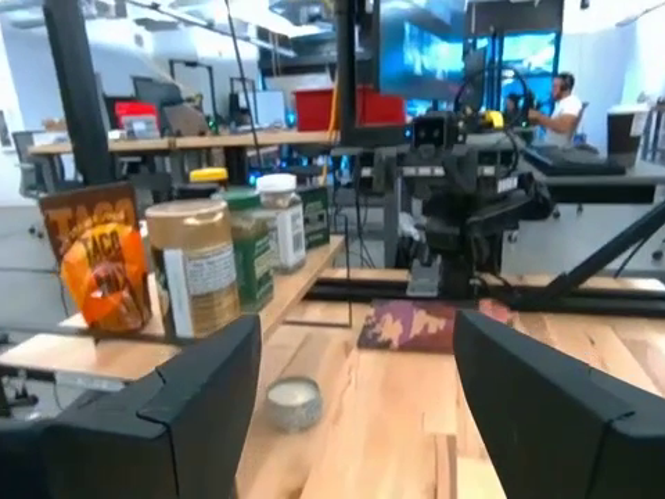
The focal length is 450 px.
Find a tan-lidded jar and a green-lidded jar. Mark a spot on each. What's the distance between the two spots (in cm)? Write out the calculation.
Tan-lidded jar: at (190, 229), depth ≈ 30.0 cm
Green-lidded jar: at (252, 248), depth ≈ 39.3 cm
Offset in the image plane ≈ 3.0 cm
Depth offset = 39.3 − 30.0 = 9.3 cm
Total distance = √(offset in the image plane² + depth offset²) = √(3.0² + 9.3²) = 9.8 cm
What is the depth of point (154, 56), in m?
4.985
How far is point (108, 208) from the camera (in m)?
0.370
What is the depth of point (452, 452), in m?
0.430
